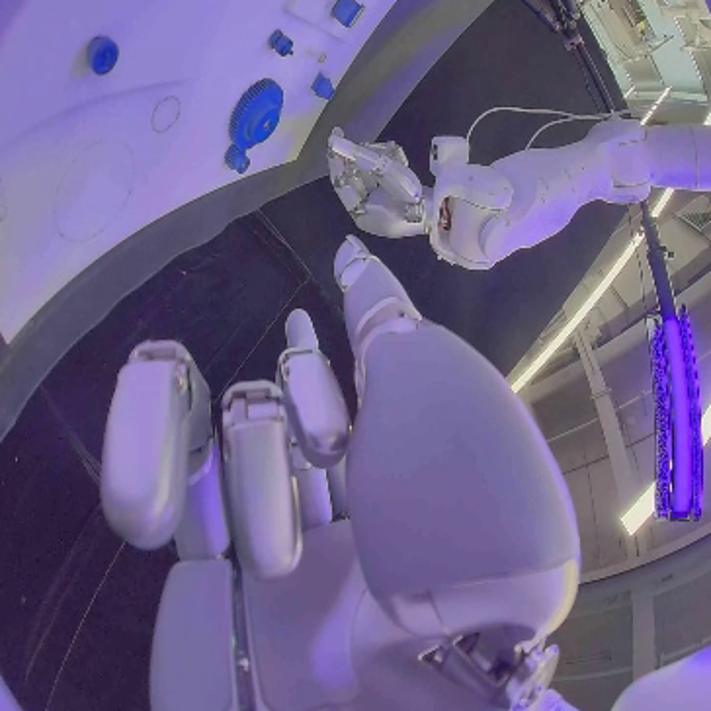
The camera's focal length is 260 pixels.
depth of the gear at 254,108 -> 19.1 cm.
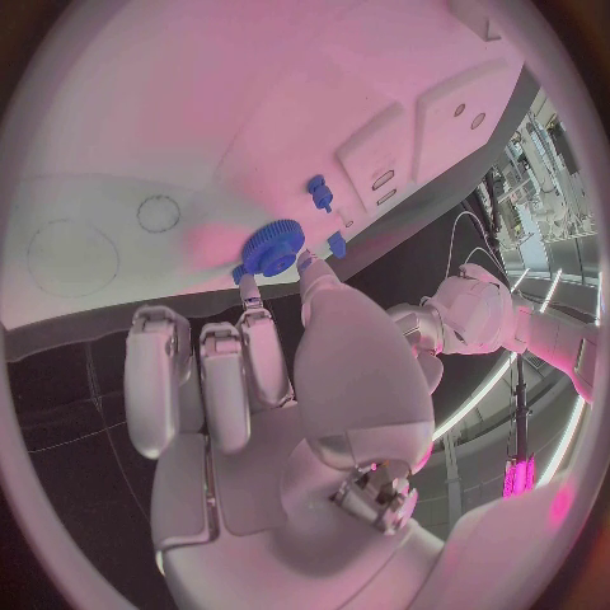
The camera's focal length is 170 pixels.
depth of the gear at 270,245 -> 13.8 cm.
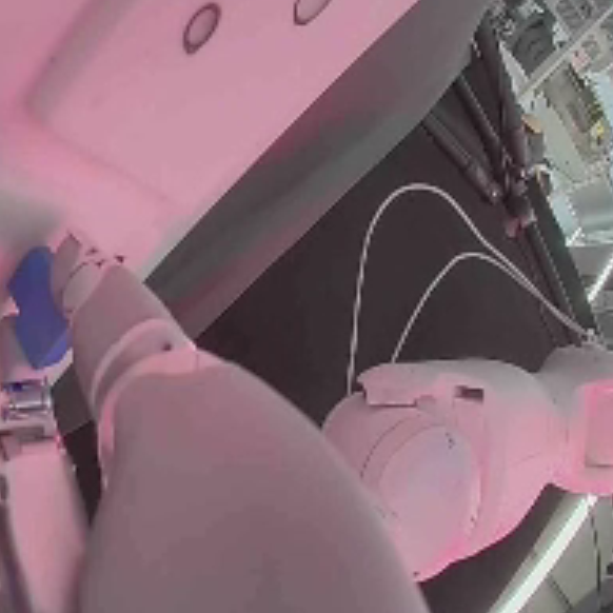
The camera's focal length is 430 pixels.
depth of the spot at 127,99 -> 10.4 cm.
